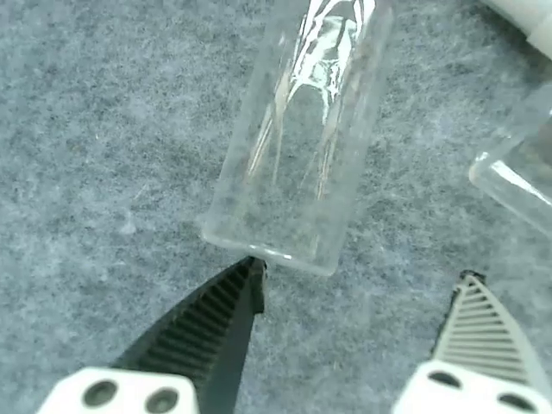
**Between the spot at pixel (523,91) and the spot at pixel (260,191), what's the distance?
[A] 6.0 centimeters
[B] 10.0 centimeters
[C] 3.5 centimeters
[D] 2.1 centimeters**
[B] 10.0 centimeters

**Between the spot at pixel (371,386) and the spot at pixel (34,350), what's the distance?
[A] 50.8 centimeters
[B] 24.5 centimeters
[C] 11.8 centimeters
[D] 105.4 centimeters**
[C] 11.8 centimeters

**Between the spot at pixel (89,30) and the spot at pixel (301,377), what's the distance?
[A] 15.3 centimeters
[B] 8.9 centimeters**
[A] 15.3 centimeters

